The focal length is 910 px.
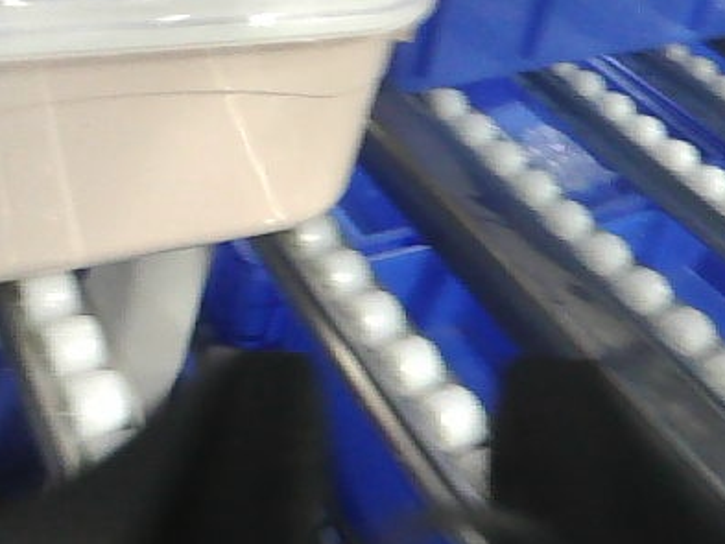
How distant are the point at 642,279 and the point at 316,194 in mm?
203

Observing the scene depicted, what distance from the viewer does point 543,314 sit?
0.50 metres

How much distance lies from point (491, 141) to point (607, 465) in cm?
57.1

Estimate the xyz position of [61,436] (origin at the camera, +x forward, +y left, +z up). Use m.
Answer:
(0.429, 0.138, -0.075)

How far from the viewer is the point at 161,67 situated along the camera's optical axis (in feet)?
1.16

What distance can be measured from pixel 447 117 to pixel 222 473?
23.04 inches

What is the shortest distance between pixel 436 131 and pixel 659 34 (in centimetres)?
21.9

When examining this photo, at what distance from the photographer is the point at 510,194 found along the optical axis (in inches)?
23.40

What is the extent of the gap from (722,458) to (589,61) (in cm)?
43.2

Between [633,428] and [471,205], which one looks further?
[471,205]

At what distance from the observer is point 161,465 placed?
0.09m

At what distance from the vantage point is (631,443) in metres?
0.10

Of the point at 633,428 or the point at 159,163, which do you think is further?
the point at 159,163

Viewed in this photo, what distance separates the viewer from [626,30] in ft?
2.26

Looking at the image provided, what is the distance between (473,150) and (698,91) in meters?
0.27

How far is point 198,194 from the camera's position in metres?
0.41

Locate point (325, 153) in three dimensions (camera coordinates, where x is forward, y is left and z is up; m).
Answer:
(0.432, 0.018, 0.057)

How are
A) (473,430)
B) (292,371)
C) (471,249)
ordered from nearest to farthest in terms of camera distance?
(292,371) < (473,430) < (471,249)

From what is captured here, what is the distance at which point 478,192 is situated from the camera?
0.59m

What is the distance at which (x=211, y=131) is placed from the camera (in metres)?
0.39

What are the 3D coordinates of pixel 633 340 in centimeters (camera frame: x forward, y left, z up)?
(48.3, -14.5, -3.6)

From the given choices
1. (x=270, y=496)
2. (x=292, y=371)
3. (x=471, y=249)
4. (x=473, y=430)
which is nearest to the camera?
(x=270, y=496)

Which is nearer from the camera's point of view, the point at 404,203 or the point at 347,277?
the point at 347,277
